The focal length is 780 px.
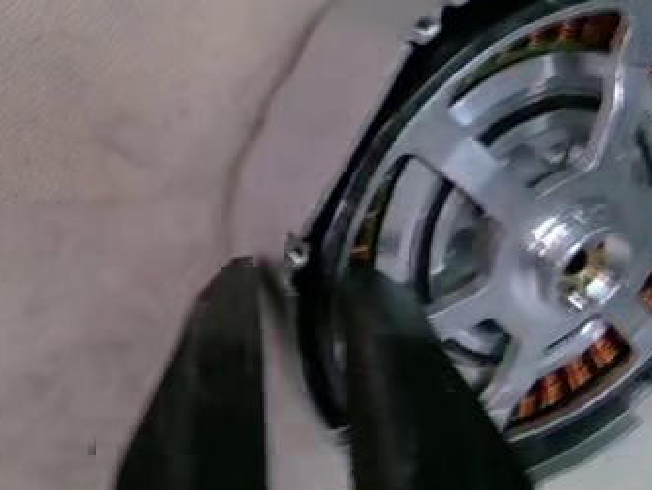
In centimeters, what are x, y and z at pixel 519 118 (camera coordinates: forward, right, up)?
(10.1, 2.4, 1.6)

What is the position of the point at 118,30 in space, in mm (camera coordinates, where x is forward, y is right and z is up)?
(97, -27, 28)

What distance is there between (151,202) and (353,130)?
1.41 inches

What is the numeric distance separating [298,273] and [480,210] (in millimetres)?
26

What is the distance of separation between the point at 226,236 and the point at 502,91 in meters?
0.046

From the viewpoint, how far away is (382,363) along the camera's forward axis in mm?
81

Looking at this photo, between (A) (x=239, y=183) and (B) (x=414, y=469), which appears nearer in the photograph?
(B) (x=414, y=469)

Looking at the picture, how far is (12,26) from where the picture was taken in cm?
9.1

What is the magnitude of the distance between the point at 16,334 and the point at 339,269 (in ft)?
0.162

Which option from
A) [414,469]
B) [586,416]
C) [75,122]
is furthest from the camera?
[586,416]

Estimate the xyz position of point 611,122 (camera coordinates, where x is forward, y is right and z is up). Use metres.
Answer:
(0.104, 0.036, 0.016)

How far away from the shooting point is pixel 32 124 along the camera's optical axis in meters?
0.097

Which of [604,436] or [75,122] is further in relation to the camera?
[604,436]

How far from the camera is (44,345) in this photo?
113 mm

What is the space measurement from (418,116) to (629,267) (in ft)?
0.142

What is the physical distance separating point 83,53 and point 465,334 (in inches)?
2.57

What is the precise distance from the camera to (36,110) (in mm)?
97

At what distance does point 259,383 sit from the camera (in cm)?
7.8

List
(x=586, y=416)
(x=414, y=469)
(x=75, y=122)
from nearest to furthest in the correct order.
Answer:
1. (x=414, y=469)
2. (x=75, y=122)
3. (x=586, y=416)

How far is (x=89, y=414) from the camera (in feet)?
0.400

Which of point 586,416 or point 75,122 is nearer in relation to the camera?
point 75,122

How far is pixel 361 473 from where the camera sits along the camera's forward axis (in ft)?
0.251

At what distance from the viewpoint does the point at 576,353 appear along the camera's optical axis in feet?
0.409
